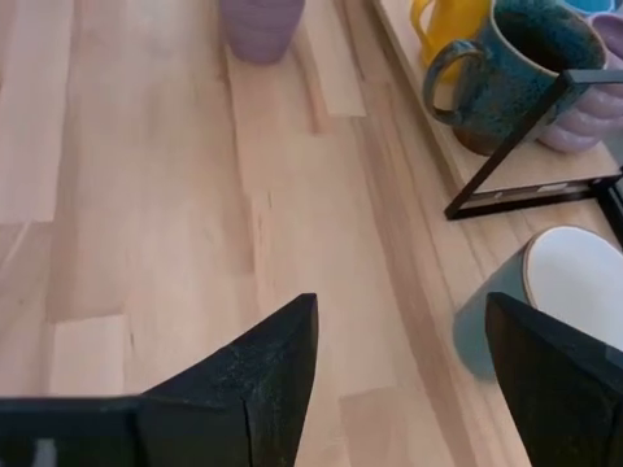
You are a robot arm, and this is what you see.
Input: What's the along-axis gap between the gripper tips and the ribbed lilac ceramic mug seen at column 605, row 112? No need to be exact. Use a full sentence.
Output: For the fingertips to be even with the ribbed lilac ceramic mug seen at column 605, row 112, the arm must advance 30 cm.
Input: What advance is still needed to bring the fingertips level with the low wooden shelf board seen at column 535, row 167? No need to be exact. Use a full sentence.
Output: Looking down the gripper's axis, the fingertips are behind the low wooden shelf board seen at column 535, row 167 by 31 cm.
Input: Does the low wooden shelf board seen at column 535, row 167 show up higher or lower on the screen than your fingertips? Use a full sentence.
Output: In the image, the low wooden shelf board seen at column 535, row 167 appears higher than the fingertips.
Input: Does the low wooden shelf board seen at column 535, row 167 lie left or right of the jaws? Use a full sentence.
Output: In this image, the low wooden shelf board seen at column 535, row 167 sits on the gripper's right.
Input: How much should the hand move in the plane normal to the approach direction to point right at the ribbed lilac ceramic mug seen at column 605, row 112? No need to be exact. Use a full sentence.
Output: To line the gripper up with the ribbed lilac ceramic mug seen at column 605, row 112 in its own frame, it should move 20 cm to the right and 3 cm up.
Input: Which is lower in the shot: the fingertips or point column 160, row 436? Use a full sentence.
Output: In the shot, point column 160, row 436 appears lower than the fingertips.
